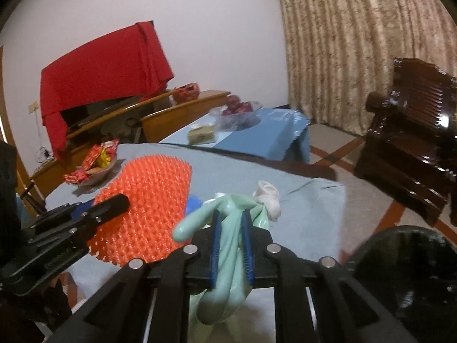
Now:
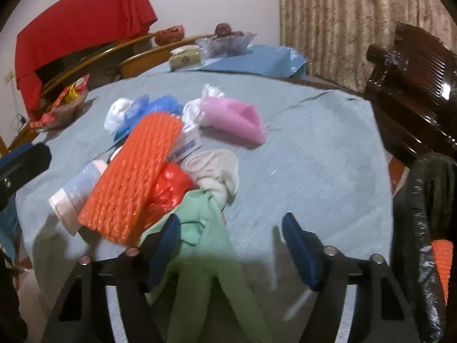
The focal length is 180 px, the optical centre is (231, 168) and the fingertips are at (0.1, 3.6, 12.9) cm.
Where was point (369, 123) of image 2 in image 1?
[335, 213]
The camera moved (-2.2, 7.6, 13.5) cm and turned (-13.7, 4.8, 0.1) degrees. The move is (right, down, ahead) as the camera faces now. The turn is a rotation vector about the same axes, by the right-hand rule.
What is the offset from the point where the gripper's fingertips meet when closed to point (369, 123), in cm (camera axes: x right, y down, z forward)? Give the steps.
In image 1: (335, 213)
Lens distortion: too large to triangulate
Estimated depth ≈ 20.4 cm
Right of the camera ≈ 20.9 cm
Down from the camera ≈ -6.8 cm
Offset = (right, down, depth) - fingertips = (20.9, -6.8, 20.4) - (0.1, 3.6, 12.9) = (20.8, -10.4, 7.5) cm
If I closed now, would that point be between the fingertips? no
